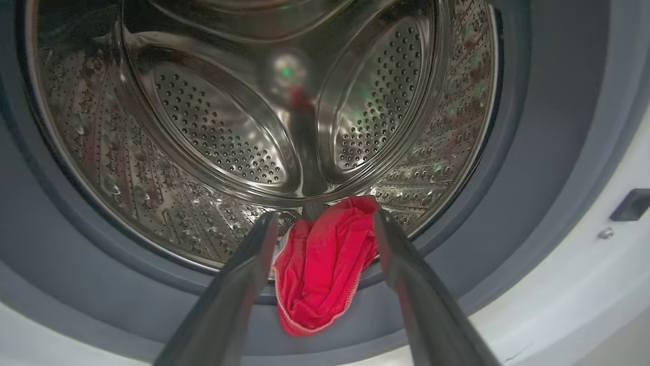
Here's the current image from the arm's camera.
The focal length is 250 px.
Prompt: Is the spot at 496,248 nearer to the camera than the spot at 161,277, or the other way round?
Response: The spot at 496,248

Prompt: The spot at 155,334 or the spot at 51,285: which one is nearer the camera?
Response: The spot at 51,285

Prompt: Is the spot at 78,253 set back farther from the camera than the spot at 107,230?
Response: No

